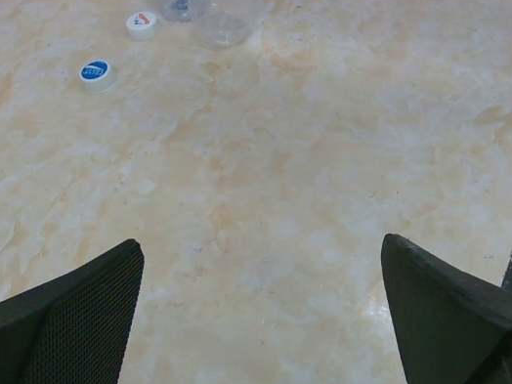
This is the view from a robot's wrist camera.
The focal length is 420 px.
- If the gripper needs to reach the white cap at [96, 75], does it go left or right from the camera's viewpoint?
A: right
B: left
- B: left
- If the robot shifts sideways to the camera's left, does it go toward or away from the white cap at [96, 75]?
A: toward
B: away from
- A: toward
